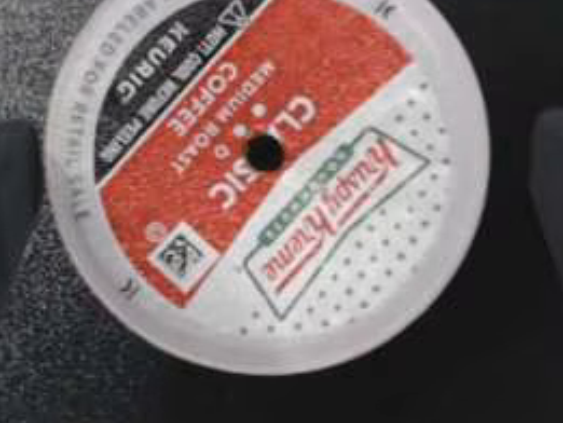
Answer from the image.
Given 80 mm, is pixel <559, 9> nearer the camera than that?

nope

Tell me how far into the scene pixel <85, 372> sits, measured from the camera. Reply in plain English.

The camera is 200 mm from pixel <85, 372>.

What's the depth of pixel <259, 39> in this frame? Reply in plain English.

I'd say 154 mm.

From the camera's point of view, is pixel <171, 188> more than 300 mm away?

nope

How far does pixel <201, 37> lie from the point of view of this shot? Reply in plain English.

The depth is 154 mm.

